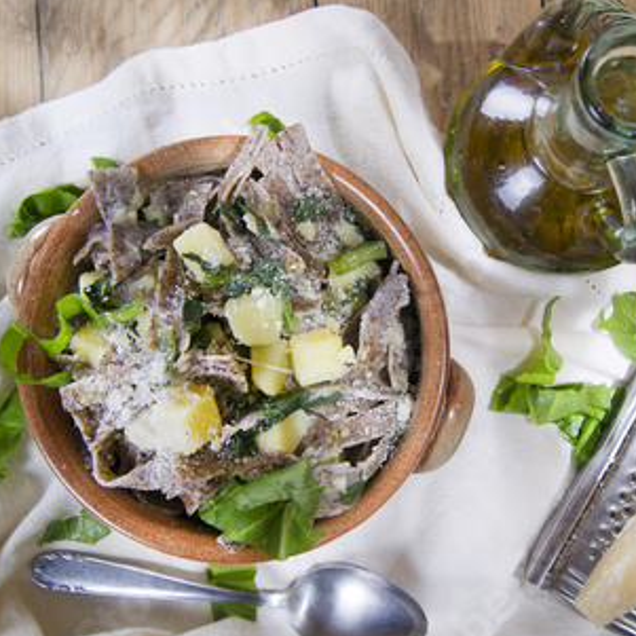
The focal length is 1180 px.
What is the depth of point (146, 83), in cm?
58.6
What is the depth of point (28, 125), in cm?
58.1
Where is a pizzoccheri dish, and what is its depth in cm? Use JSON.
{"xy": [237, 332], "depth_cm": 47.6}
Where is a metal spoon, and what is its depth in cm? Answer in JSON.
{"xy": [307, 599], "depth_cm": 58.2}
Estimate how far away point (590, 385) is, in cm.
59.5
